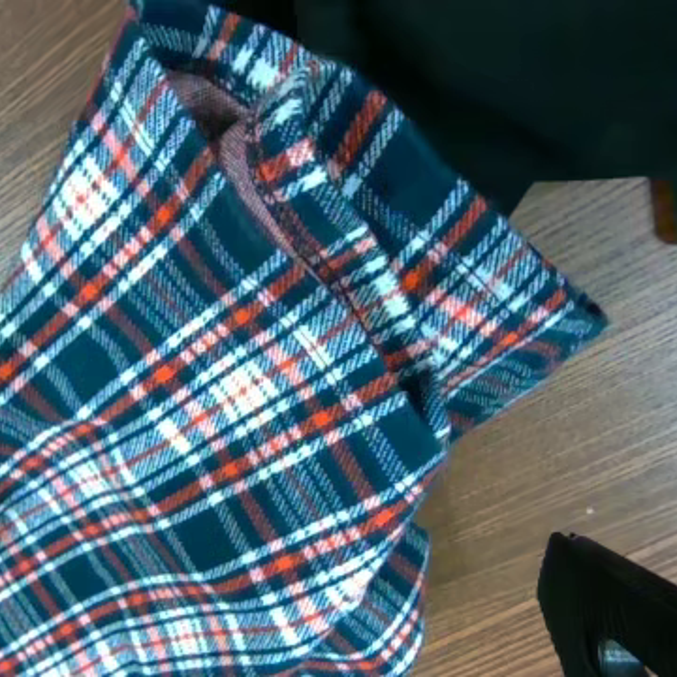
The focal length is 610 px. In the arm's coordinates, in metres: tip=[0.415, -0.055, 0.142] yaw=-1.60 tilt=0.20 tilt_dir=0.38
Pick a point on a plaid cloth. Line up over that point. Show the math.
Plaid cloth: pixel (281, 309)
Where the gripper would land: (287, 386)
Error right in the image: about -0.002 m
Error up in the image: about 0.025 m
Image right, in the arm's axes = (cos(yaw), sin(yaw)) = (cos(-1.60), sin(-1.60)) = (-0.029, -1.000)
Image up, in the arm's axes = (-sin(yaw), cos(yaw)) = (1.000, -0.029)
Move = error right * image right + error up * image up = -0.002 * (-0.029, -1.000) + 0.025 * (1.000, -0.029) = (0.025, 0.001) m
New position = tip + move = (0.415, -0.055) + (0.025, 0.001) = (0.440, -0.054) m
Length of the move = sqrt(0.025^2 + 0.001^2) = 0.025 m
Lined up to begin with (within 0.02 m)? 0.025 >= 0.02, so no
